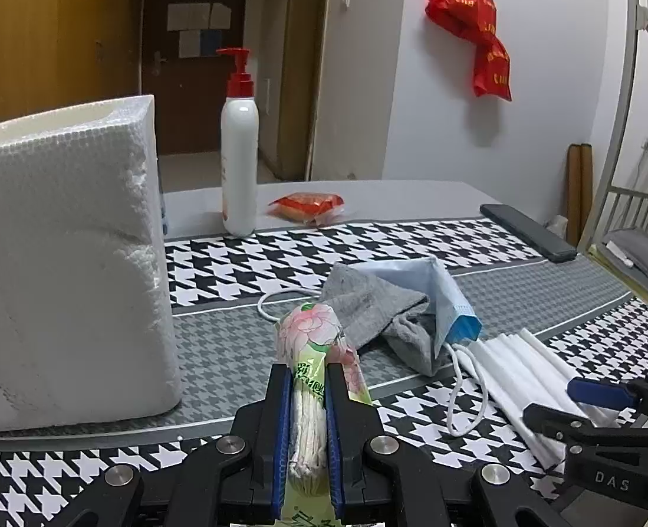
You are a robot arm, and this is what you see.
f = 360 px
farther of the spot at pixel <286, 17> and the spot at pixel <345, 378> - the spot at pixel <286, 17>
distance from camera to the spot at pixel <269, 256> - 14.0 in
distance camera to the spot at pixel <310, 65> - 97.9 in
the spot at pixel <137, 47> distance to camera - 104.1 in
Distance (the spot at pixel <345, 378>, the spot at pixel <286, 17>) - 115.0 in
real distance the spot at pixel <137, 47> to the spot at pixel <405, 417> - 145.9 in
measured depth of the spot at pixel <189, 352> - 9.2 in
